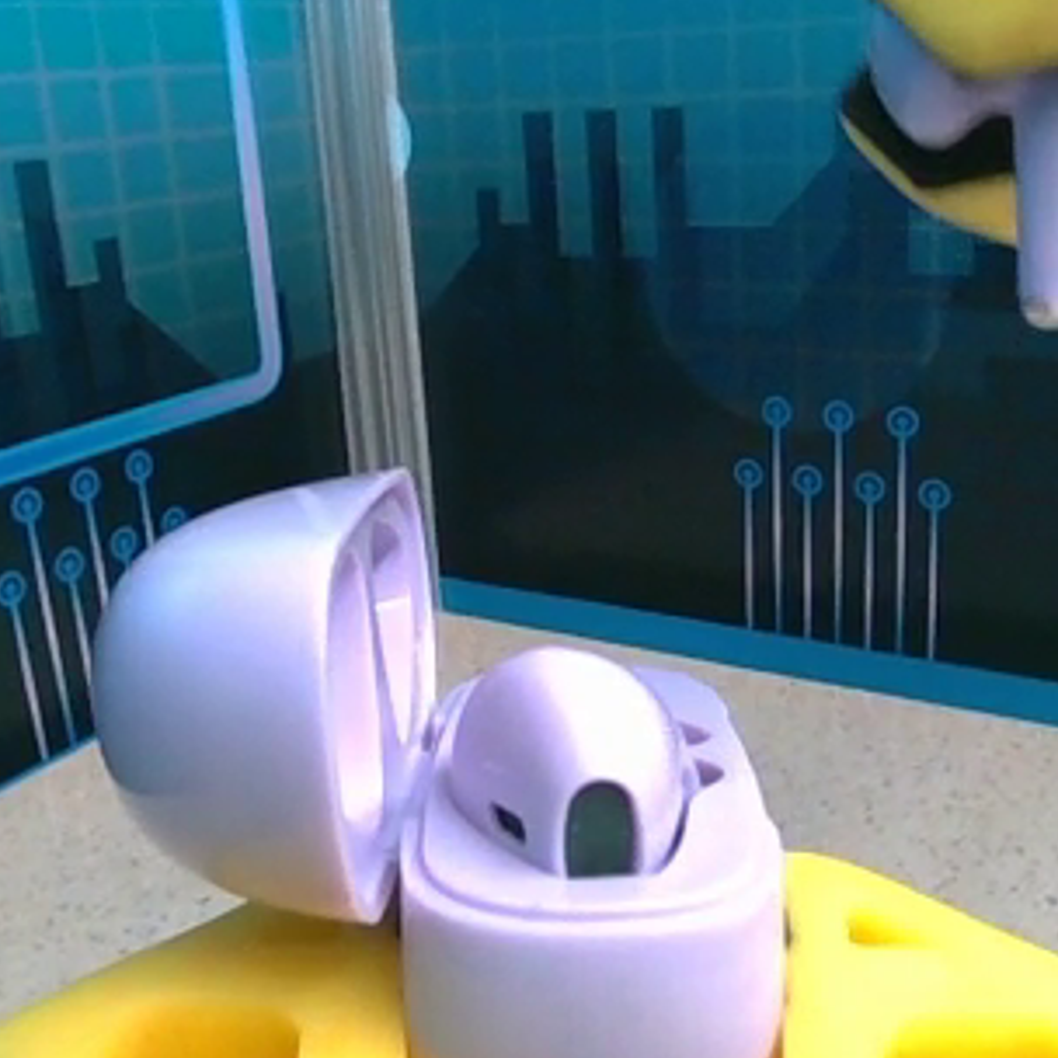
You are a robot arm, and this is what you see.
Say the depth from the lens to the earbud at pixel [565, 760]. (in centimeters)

approximately 6.6 centimeters

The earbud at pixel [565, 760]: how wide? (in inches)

approximately 0.5 inches

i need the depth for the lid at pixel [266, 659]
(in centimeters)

approximately 6.6 centimeters

